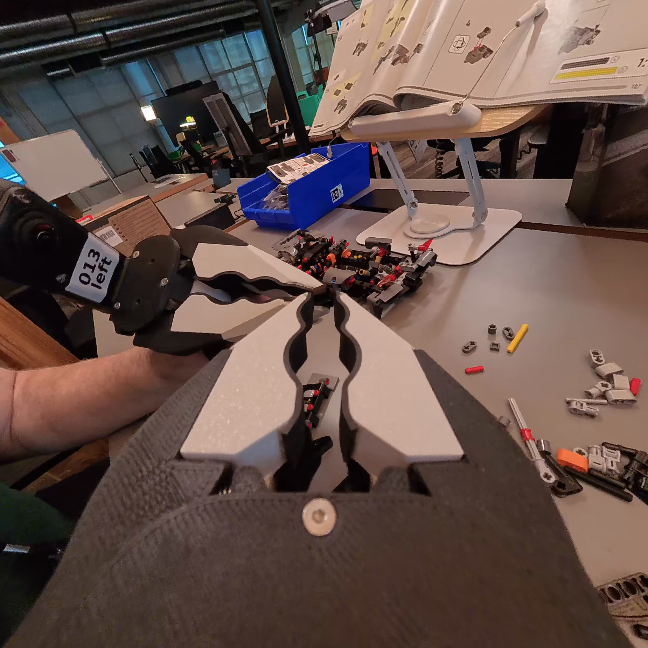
Could you work out the distance between the surface at (541, 544) and the surface at (23, 149)? (in millimetres) Roughly is fine. Write numbers in words. Answer: Four thousand nine hundred seventy-two millimetres
Please report the distance between the lens and the surface at (541, 544). (in millimetres) Roughly is fine. Write numbers in words. Answer: Fifty millimetres
Range to the surface at (23, 149)? (in millimetres) Roughly is fine. Write numbers in words. Answer: Three thousand one hundred nine millimetres
Find the distance between the surface at (1, 453) and the surface at (27, 389). (in millimetres) Roughly is fine. Write numbers in words. Answer: Seventy-two millimetres
What's the depth of the surface at (554, 157) in this frame? (in millimetres) Roughly is fine. Write numbers in words. Answer: Seven hundred fifteen millimetres
Give me the depth of the surface at (1, 453). (in millimetres) Roughly is fine. Write numbers in words. Answer: Three hundred five millimetres
Is the surface at (379, 109) in excess of 560 millimetres from the lens? Answer yes or no. Answer: No
